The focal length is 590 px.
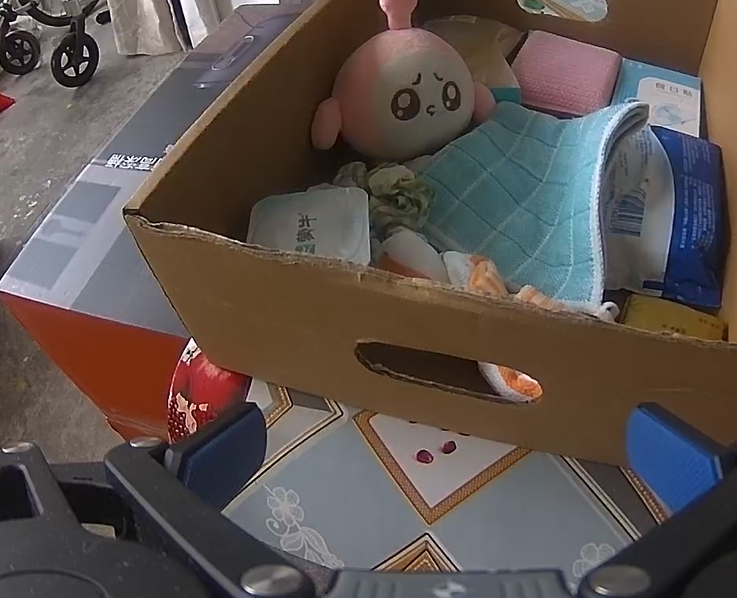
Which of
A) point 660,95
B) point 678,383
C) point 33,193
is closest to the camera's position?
point 678,383

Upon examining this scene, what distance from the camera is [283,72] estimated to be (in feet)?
1.075

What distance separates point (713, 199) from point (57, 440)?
0.978m

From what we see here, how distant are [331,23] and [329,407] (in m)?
0.244

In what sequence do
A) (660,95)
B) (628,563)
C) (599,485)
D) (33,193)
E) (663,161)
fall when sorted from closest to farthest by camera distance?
(628,563) < (599,485) < (663,161) < (660,95) < (33,193)

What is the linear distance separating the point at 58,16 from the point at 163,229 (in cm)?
181.1

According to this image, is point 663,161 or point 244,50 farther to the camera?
point 244,50

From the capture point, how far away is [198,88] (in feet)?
2.047

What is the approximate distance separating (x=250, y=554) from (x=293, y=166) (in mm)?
310

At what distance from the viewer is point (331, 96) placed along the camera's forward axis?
37.5 cm

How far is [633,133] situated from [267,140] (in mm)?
213

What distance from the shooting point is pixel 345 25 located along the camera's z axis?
0.377 meters

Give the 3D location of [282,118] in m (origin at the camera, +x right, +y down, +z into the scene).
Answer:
(-0.053, -0.105, 0.336)

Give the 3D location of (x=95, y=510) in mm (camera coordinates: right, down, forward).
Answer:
(-49, 37, 93)

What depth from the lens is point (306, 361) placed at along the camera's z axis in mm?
287

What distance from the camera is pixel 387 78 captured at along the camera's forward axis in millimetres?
352

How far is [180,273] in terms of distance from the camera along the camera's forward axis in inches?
10.25

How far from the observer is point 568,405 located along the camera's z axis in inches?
9.42

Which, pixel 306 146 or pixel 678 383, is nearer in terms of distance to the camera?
pixel 678 383

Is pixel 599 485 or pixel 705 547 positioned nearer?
pixel 705 547

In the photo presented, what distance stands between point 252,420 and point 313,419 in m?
0.189

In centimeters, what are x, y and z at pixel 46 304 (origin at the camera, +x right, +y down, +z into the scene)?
(-27.6, 0.6, 45.2)

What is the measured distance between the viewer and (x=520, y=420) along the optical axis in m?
0.265
